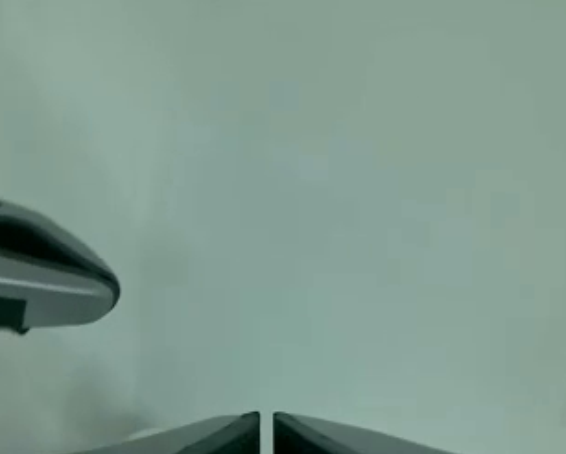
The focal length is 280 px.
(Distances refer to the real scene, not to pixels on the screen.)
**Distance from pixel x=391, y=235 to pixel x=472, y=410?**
It comes to 32.6 cm.

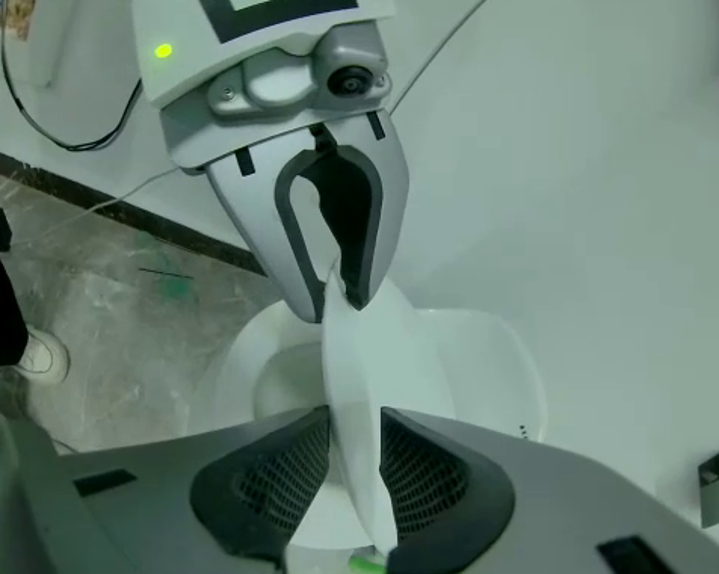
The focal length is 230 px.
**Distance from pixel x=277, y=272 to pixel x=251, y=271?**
It comes to 73.5 cm.

